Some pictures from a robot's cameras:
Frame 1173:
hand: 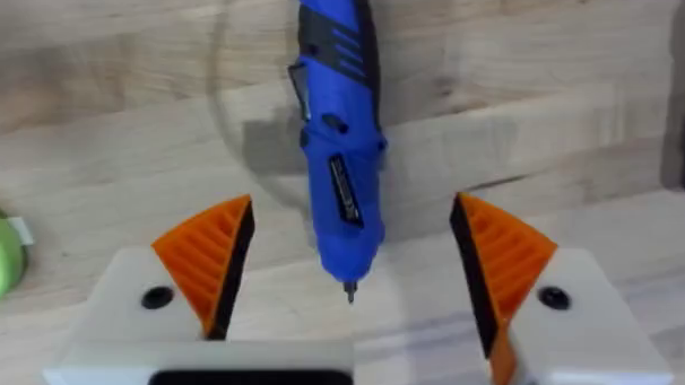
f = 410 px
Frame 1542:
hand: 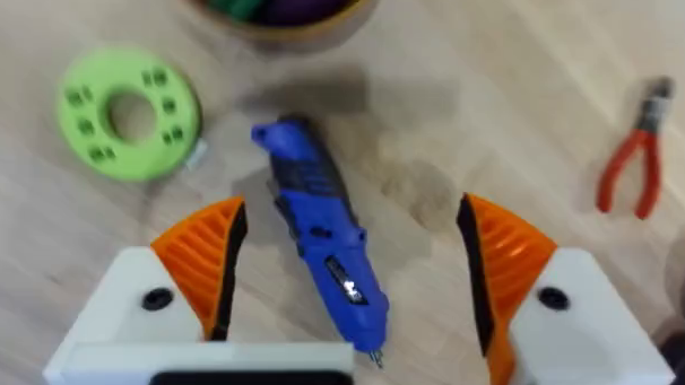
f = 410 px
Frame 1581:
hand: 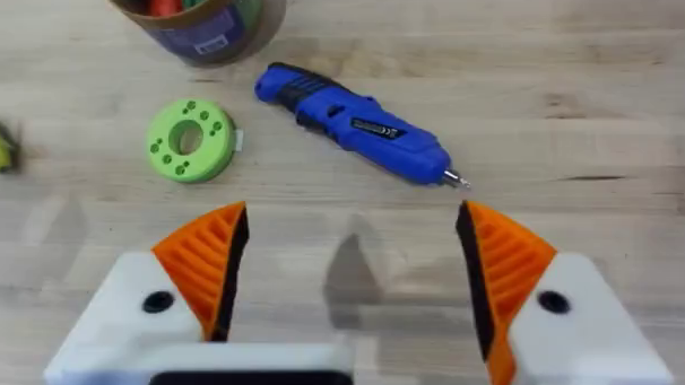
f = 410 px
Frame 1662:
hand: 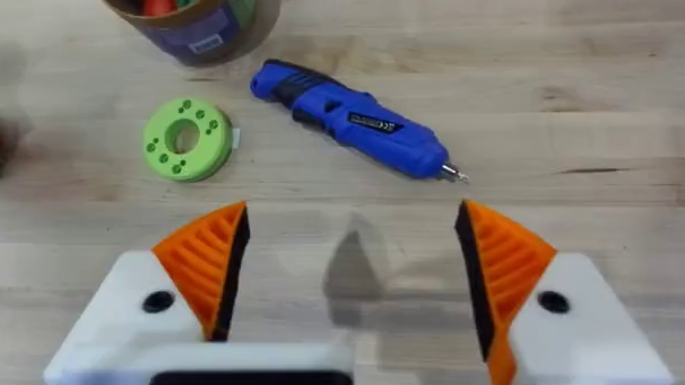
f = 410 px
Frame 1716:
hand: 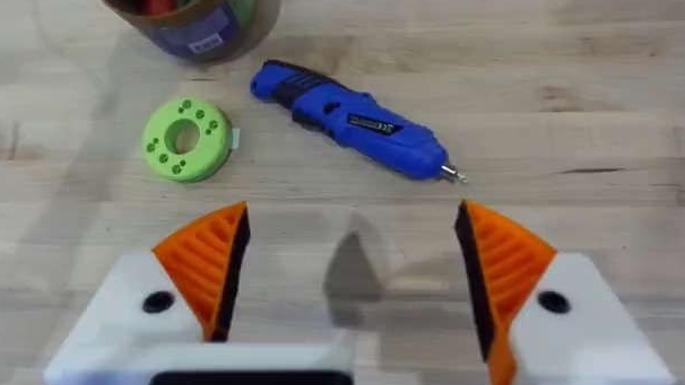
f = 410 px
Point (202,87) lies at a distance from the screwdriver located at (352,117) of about 195 mm.
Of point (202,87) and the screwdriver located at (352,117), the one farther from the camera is point (202,87).
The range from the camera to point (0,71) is 491 mm.
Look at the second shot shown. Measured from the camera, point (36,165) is 303 mm away.
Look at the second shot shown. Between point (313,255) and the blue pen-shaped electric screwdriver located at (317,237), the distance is 15 mm.
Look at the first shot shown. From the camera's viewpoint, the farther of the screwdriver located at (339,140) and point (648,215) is point (648,215).
